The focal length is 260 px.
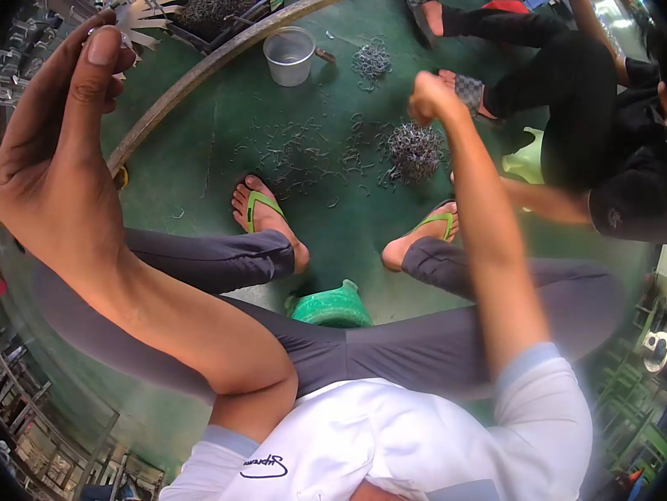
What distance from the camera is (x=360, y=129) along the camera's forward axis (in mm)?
582

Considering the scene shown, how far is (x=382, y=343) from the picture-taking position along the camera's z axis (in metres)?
0.374

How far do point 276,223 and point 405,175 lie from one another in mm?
348

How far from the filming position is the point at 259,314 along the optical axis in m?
0.380

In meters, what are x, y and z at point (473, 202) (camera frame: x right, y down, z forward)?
(0.185, -0.063, 0.299)

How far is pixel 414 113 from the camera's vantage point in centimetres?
39.0

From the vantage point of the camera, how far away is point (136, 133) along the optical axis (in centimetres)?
36.5

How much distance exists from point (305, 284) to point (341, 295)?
13.3 centimetres

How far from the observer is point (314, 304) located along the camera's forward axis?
0.547 metres

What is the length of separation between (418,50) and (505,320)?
2.340 ft

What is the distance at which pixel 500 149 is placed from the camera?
63.9 centimetres

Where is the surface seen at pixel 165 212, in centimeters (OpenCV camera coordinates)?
(-43.8, -9.8, 56.2)

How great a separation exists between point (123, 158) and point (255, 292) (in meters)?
0.467

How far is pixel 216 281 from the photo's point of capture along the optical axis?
371 millimetres

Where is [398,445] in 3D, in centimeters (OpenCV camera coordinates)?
(5.7, 17.0, 17.1)

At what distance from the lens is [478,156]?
0.944ft
